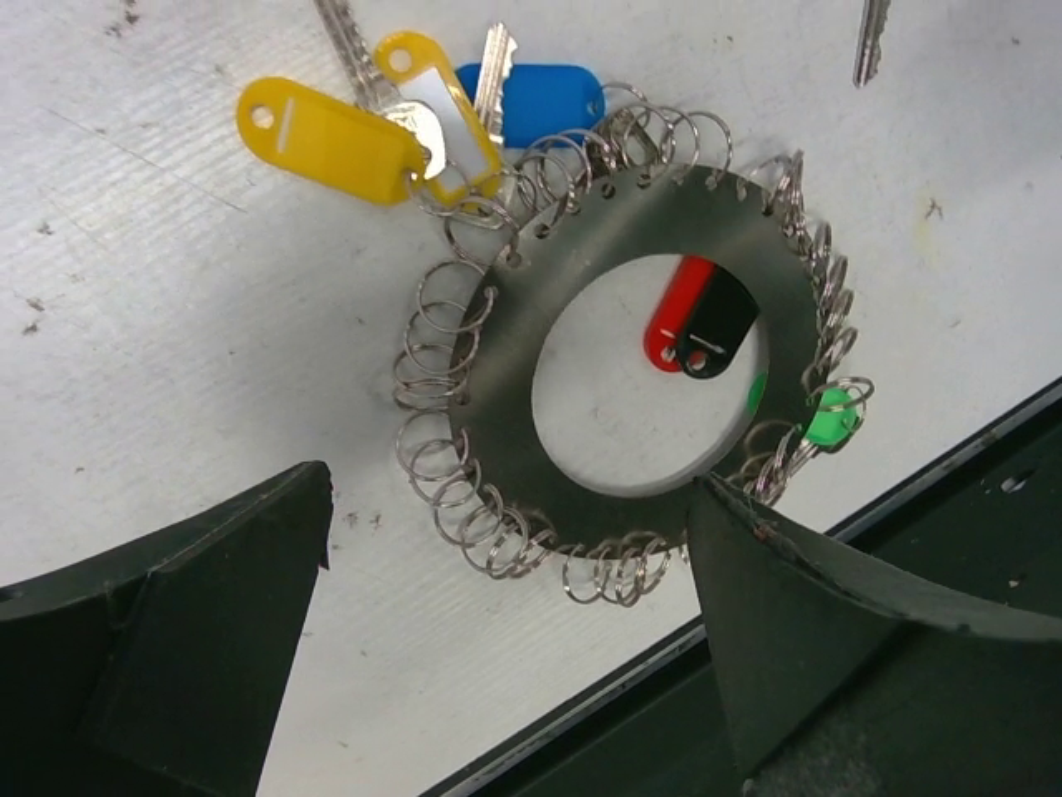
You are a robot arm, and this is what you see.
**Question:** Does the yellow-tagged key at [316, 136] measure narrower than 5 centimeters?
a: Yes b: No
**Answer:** a

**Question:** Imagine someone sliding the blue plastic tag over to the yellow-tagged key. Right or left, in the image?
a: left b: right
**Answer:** a

